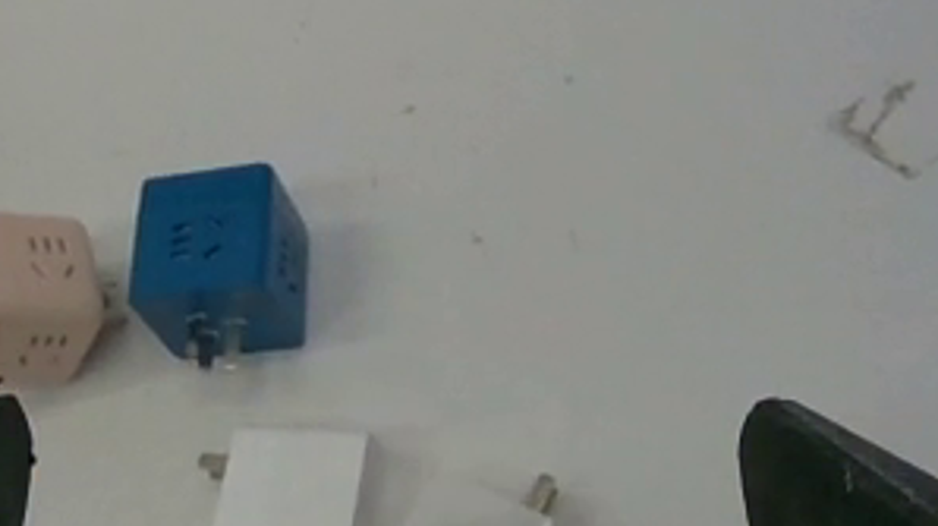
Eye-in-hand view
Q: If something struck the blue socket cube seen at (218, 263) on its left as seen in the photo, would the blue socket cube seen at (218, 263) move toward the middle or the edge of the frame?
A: The middle
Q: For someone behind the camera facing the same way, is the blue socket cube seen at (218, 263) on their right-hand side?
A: No
